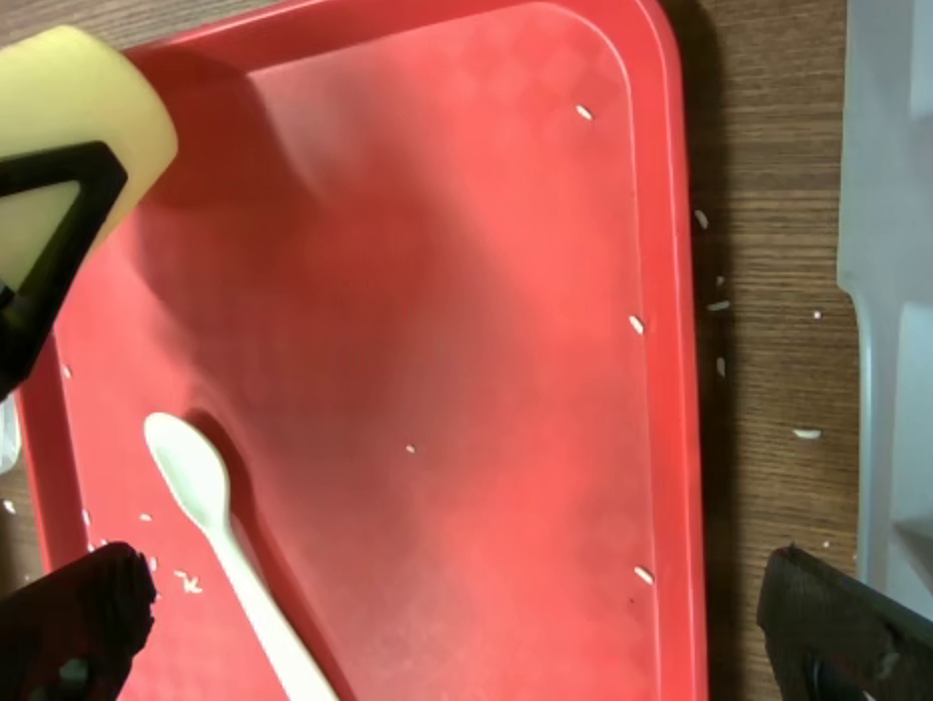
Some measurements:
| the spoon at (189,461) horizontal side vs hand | left |
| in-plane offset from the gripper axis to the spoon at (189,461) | left 11.3 cm and down 9.1 cm |
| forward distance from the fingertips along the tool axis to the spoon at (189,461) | 15.6 cm |
